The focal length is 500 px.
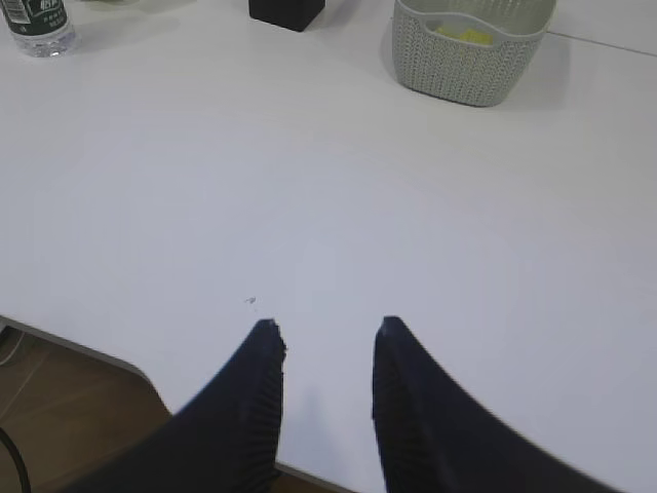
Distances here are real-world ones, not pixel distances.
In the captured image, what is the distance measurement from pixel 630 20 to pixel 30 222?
0.750m

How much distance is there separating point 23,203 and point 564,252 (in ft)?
1.472

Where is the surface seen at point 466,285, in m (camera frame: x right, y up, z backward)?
(0.106, -0.046, -0.394)

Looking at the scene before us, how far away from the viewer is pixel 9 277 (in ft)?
1.232

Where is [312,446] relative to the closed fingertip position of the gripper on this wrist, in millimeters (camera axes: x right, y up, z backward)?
(-10, -110, -192)

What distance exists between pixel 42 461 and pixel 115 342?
2.940 feet

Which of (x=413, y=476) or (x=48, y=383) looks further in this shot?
(x=48, y=383)

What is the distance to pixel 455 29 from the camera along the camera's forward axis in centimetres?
54.0

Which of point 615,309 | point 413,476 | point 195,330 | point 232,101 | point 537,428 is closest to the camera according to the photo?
point 413,476

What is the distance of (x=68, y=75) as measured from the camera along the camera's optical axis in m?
0.528

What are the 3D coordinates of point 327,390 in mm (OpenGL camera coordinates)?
(-2, -109, -335)

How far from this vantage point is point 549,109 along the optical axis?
0.544 m

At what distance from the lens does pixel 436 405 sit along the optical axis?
0.081 meters

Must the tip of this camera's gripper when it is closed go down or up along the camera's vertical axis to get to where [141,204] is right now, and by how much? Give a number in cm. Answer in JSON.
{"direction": "up", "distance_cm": 4.4}

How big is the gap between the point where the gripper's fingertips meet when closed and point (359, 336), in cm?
24.7

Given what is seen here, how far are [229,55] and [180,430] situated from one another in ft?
1.812

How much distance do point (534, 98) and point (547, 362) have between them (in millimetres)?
317

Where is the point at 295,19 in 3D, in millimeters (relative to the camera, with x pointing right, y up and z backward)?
(-42, 248, -605)

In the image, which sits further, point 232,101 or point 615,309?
point 232,101

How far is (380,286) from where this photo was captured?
1.276ft

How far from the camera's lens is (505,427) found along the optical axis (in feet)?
0.248

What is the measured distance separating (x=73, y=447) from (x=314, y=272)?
93.1 centimetres

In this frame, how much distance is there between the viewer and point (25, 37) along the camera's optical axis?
531mm

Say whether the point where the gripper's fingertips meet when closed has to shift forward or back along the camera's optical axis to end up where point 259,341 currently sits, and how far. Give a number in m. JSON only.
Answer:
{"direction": "back", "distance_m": 0.019}

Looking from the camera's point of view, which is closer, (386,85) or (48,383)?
(386,85)

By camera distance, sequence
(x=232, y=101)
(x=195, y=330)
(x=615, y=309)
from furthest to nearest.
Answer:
(x=232, y=101) → (x=615, y=309) → (x=195, y=330)

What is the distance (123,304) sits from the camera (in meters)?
0.367
